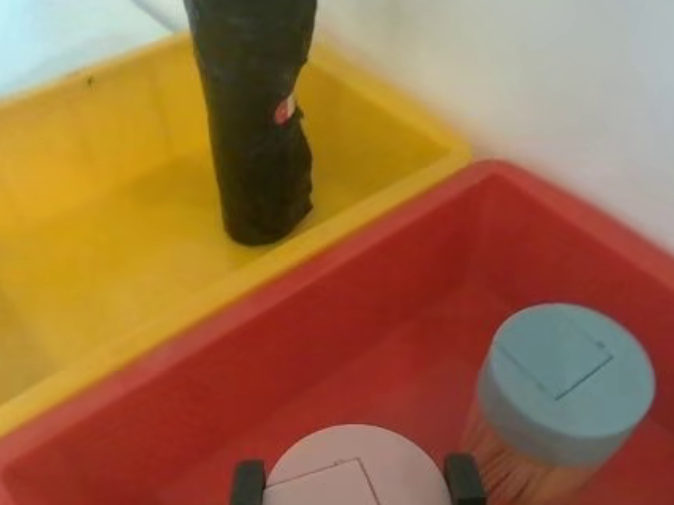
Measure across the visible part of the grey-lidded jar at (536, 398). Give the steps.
True size ~ 4.4 cm
Edge pixels: (489, 351), (602, 464)
Size in pixels = sqrt((602 - 489)**2 + (464 - 351)**2) = 160 px
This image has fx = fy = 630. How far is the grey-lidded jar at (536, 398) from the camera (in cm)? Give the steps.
Depth = focal length * true size / size in pixels = 630 * 4.4 / 160 = 17.3 cm
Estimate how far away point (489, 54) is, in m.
0.26
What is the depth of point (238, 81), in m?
0.23
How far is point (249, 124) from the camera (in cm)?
25.2
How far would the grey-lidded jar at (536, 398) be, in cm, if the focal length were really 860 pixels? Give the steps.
Depth = focal length * true size / size in pixels = 860 * 4.4 / 160 = 23.7 cm
